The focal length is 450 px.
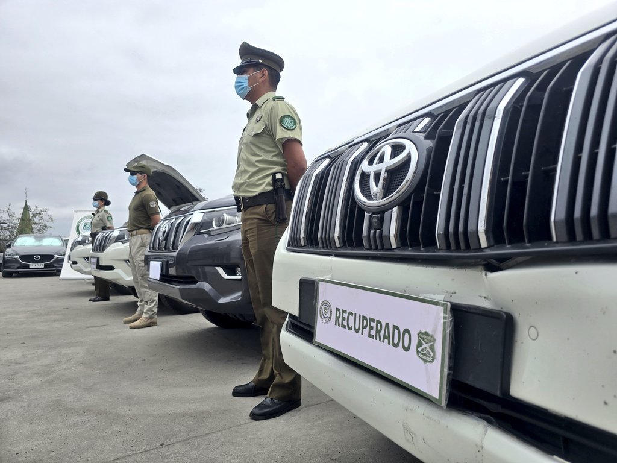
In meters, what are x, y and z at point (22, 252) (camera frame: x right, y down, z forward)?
(-8.43, 0.61, 13.30)

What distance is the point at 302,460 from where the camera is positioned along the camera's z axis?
5.56 ft

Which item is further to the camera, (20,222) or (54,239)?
(20,222)

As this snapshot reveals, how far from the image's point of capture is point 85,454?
5.92 feet

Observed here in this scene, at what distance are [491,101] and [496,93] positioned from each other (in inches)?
1.6

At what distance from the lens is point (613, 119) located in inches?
29.2

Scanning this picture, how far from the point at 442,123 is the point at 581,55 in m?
0.33

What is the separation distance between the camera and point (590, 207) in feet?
2.42

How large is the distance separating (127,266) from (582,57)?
5462mm

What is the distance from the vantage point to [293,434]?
76.1 inches

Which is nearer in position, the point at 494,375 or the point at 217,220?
the point at 494,375

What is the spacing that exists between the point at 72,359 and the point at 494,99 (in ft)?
11.1

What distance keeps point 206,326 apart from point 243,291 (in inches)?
73.5

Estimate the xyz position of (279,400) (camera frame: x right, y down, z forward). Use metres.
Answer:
(-0.14, 0.82, 2.19)

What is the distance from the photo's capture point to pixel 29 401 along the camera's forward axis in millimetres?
2436

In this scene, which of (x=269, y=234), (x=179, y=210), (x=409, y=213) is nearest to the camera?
(x=409, y=213)

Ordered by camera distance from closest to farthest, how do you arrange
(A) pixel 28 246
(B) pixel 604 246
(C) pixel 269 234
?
(B) pixel 604 246, (C) pixel 269 234, (A) pixel 28 246

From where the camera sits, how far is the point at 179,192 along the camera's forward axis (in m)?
4.58

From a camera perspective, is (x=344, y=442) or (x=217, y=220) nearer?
(x=344, y=442)

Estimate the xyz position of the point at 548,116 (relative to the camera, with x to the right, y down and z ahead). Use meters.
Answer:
(0.46, -0.22, 0.87)

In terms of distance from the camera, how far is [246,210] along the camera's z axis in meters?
2.34

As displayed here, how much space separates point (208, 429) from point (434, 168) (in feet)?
5.19

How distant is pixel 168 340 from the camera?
3908 mm
